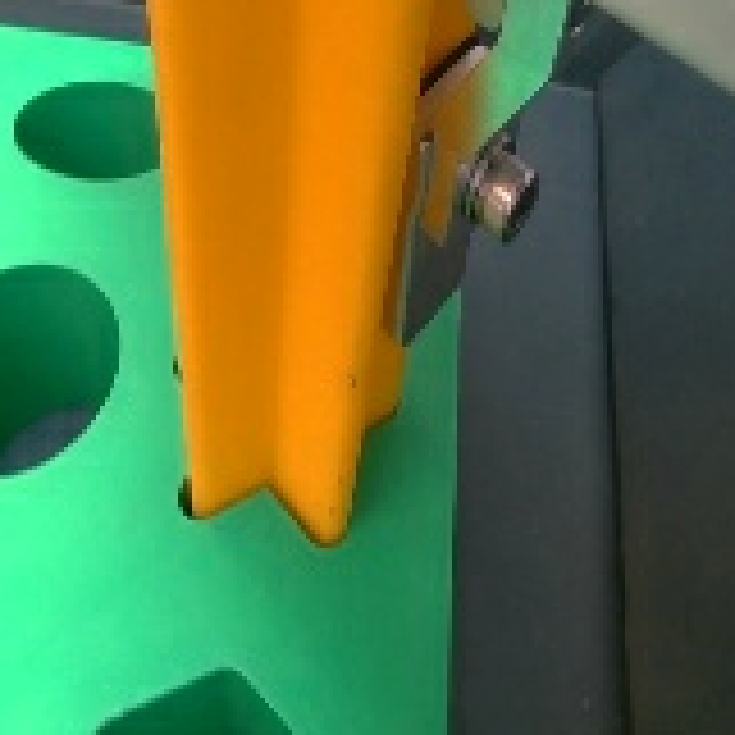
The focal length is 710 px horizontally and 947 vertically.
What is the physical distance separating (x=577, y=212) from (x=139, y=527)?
0.205m

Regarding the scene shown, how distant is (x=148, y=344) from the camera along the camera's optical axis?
0.616 feet

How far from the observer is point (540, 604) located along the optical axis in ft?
0.697

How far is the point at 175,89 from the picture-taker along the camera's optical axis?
10.0cm

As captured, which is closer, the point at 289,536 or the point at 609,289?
the point at 289,536

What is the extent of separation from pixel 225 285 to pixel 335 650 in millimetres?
66

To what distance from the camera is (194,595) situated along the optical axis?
0.510ft

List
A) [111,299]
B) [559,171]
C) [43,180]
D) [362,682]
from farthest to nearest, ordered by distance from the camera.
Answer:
[559,171], [43,180], [111,299], [362,682]

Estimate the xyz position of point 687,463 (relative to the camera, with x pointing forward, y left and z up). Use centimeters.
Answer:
(21.3, -9.2, -2.1)

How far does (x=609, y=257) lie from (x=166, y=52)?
0.214 metres

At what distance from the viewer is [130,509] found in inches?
6.46

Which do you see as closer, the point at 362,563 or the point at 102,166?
the point at 362,563

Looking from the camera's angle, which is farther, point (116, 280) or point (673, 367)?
point (673, 367)

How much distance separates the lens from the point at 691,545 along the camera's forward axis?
20.1 centimetres

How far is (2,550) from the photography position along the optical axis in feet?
0.510

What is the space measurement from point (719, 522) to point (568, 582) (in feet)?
0.139

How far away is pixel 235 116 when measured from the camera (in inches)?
4.15

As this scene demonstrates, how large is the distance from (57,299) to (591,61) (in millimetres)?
245

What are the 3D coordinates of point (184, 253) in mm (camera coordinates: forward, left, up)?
(117, 31, 14)

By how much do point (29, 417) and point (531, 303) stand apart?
0.177m

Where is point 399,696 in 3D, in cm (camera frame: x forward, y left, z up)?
(14.8, -0.6, -5.1)

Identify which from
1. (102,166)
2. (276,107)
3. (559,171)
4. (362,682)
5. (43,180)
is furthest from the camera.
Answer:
(559,171)

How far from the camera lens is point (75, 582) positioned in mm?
154
